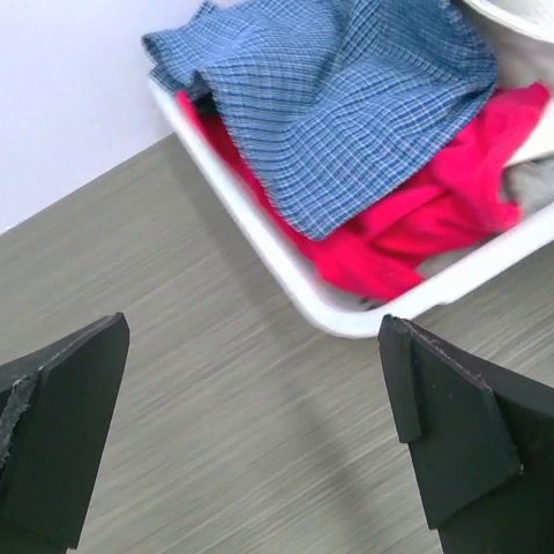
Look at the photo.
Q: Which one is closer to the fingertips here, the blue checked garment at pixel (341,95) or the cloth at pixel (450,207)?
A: the cloth
